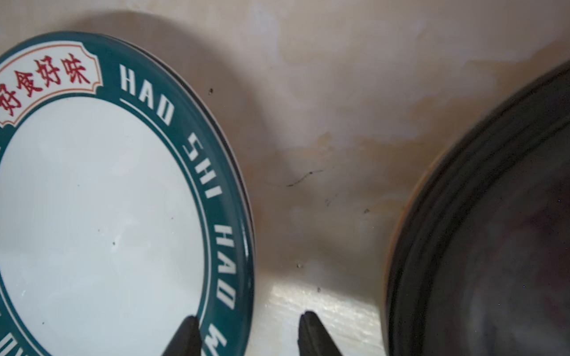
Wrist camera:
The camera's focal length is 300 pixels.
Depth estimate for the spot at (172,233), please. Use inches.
It's roughly 5.2 in from the lens.
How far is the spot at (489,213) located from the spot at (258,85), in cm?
Roughly 9.2 cm in a straight line.
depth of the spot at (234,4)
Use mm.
About 127 mm.
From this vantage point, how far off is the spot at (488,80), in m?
Around 0.116 m.
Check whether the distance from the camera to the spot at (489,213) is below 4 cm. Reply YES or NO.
NO.
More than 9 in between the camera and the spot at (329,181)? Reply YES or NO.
NO.
